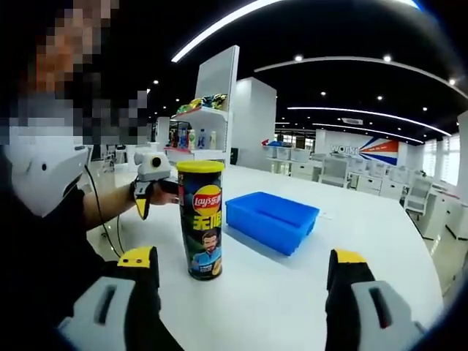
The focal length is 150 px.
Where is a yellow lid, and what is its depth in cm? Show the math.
Position in the image: (186, 166)
Endpoints: (176, 166), (223, 166)
Size in pixels = 223 - 176 = 47 px
Actual size ~ 6.2 cm
Depth = focal length * actual size / size in pixels = 150 * 6.2 / 47 = 19.8 cm
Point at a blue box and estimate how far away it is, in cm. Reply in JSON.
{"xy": [249, 217], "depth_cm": 37.6}
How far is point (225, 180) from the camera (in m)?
0.966
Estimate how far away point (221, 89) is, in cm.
140.1
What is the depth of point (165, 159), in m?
0.328
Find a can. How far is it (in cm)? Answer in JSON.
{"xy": [200, 190], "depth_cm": 19.0}
